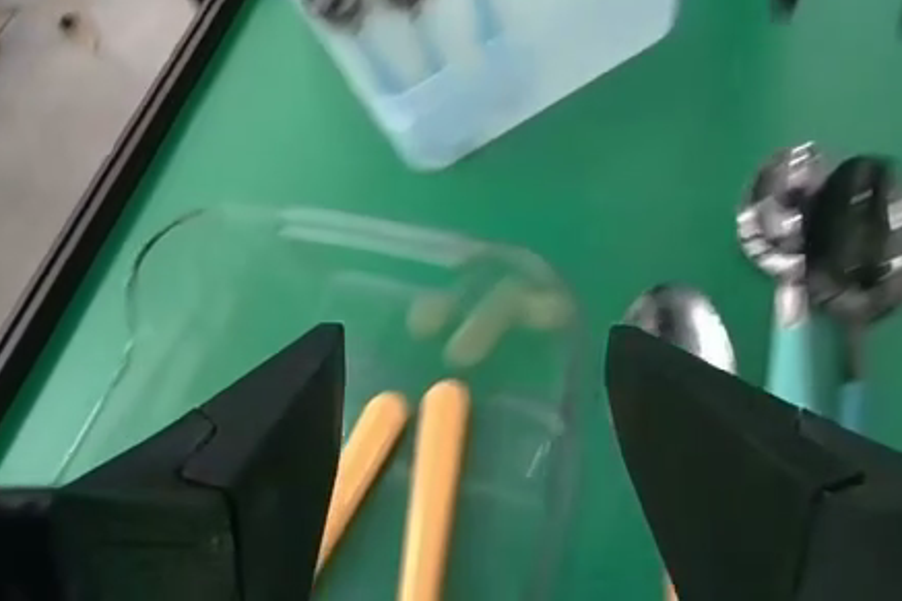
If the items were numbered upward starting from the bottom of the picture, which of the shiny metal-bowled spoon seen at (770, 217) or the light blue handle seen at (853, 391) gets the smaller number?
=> the light blue handle
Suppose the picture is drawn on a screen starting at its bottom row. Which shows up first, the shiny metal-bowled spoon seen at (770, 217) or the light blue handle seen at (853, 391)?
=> the light blue handle
